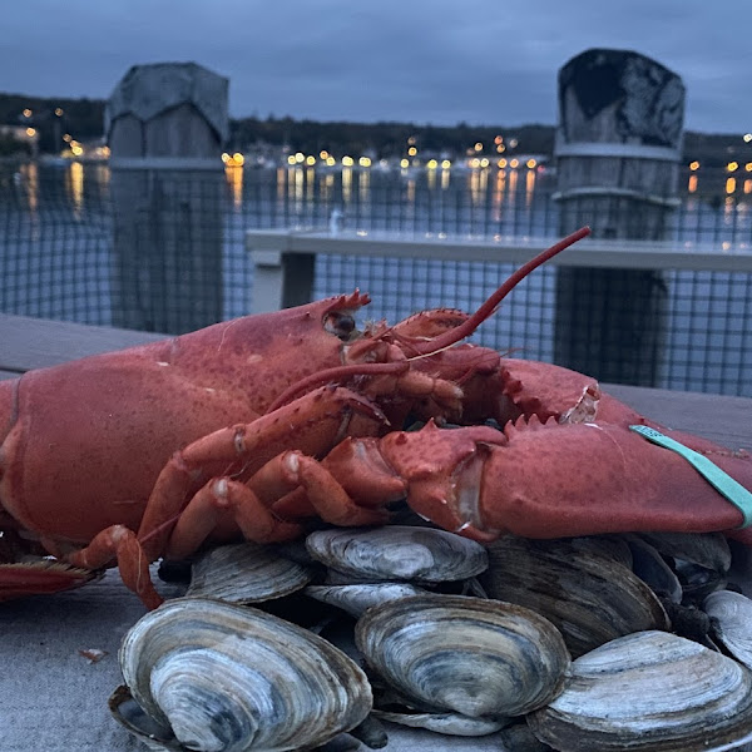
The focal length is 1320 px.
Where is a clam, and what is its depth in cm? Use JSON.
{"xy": [236, 681], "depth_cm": 38.5}
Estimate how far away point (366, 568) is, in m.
0.426
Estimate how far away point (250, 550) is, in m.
0.457
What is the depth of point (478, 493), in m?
0.425
